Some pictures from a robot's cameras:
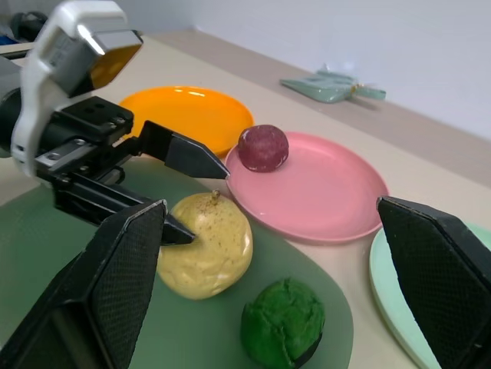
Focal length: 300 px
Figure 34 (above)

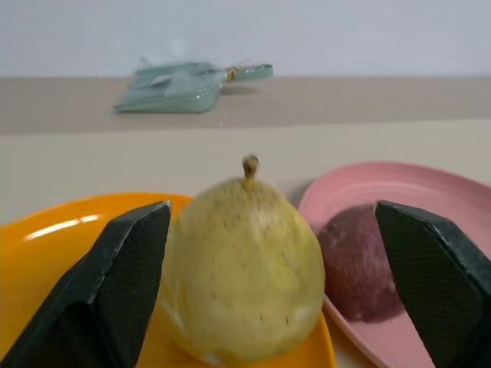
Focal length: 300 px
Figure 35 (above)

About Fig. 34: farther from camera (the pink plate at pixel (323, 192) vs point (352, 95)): Point (352, 95)
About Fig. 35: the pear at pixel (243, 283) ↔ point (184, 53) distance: 45.1 cm
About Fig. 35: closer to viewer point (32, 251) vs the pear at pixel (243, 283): The pear at pixel (243, 283)
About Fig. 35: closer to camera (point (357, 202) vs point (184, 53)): Point (357, 202)
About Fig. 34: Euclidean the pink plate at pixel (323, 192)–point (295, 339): 21.3 cm
